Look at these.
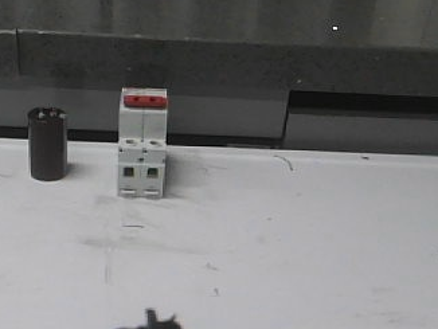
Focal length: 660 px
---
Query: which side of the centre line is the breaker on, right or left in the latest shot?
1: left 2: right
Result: 1
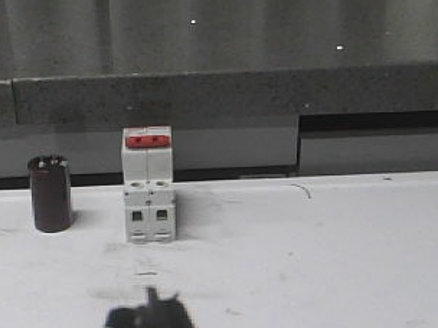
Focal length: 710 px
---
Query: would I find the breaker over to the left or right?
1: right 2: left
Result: 2
